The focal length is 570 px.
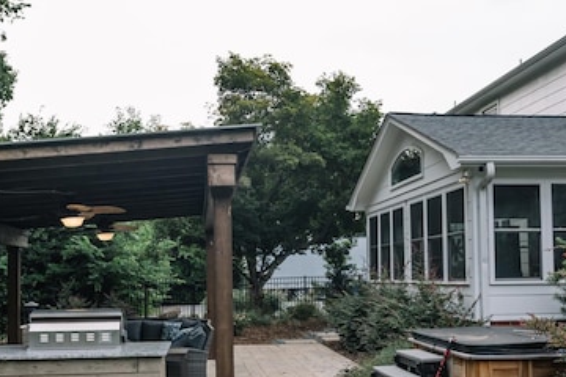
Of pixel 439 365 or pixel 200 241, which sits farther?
pixel 200 241

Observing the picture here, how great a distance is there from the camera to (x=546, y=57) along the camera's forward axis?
1185 cm

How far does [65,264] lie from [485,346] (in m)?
9.72

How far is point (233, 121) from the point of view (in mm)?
15499

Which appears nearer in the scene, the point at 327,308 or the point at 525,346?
the point at 525,346

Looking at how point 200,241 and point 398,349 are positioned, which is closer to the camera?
point 398,349

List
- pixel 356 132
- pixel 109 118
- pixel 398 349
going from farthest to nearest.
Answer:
pixel 109 118 > pixel 356 132 > pixel 398 349

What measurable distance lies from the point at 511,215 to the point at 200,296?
12645 millimetres

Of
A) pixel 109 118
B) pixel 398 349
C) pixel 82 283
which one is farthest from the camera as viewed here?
pixel 109 118

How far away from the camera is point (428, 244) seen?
9.76 metres

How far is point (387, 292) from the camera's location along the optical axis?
9593mm

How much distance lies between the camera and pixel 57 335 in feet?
15.8

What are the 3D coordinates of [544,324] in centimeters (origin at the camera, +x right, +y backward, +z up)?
(242, -521, -126)

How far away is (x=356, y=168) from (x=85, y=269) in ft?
24.4

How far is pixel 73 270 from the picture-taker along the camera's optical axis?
40.5ft

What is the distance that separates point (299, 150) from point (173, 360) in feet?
29.6

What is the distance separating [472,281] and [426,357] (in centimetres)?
248

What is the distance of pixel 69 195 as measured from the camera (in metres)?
7.13

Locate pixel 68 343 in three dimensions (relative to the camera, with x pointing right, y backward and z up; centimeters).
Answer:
(-184, -481, -133)

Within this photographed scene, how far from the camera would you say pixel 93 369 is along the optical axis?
180 inches

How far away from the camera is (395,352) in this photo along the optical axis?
7.07m

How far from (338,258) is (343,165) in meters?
3.12

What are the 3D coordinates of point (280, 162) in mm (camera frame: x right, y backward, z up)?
(-57, -14968, 642)
